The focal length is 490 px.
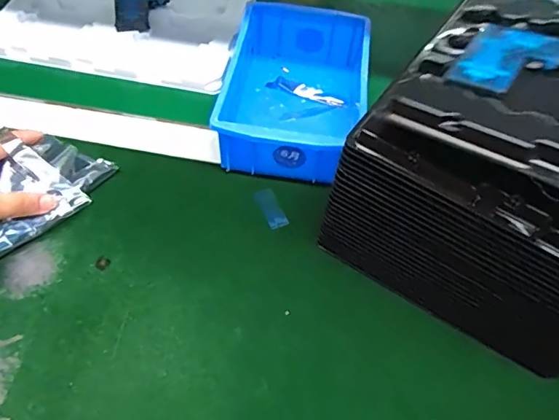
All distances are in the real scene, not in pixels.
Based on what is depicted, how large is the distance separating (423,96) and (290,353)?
204 mm

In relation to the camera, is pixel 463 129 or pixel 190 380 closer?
pixel 463 129

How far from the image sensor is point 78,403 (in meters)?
0.33

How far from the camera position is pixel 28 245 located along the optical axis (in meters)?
0.40

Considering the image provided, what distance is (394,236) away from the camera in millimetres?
368

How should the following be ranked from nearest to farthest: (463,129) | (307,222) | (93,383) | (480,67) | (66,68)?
(463,129)
(480,67)
(93,383)
(307,222)
(66,68)

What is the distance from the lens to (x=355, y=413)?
34.3cm

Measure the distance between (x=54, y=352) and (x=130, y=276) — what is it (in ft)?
0.25

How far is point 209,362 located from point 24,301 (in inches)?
6.07

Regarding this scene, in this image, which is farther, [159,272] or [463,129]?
[159,272]

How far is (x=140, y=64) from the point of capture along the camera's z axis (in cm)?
54.0

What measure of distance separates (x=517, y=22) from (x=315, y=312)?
25.1 cm

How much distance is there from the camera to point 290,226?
43.4cm

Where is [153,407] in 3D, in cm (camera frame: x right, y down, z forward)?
(-8.7, 13.5, 33.4)

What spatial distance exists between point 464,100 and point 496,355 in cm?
20.0

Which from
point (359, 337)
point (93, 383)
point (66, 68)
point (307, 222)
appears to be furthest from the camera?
point (66, 68)

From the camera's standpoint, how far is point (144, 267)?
15.78 inches

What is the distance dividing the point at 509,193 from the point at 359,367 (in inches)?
6.51

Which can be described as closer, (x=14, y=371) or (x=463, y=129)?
(x=463, y=129)

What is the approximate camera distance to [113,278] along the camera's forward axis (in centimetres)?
39.2

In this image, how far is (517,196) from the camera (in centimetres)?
28.6

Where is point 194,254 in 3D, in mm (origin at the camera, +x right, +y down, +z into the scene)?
(-72, 38, 412)

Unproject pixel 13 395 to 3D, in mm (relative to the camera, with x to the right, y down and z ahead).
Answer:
(-184, 128, 335)
